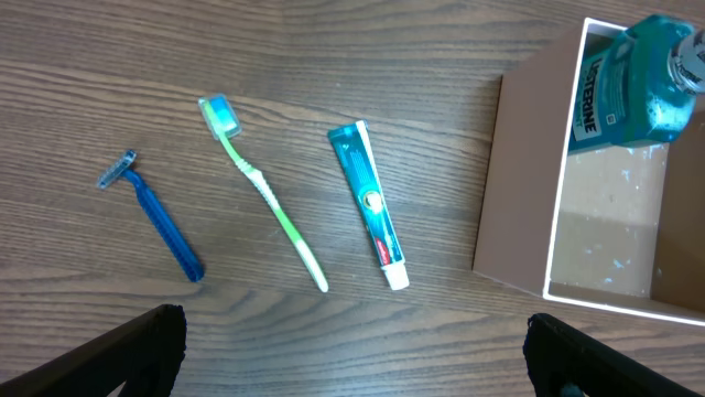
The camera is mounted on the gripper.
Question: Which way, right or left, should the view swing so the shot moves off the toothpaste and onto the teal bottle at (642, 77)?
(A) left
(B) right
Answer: (B)

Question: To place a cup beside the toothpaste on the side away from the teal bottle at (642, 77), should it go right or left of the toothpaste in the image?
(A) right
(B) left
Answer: (B)

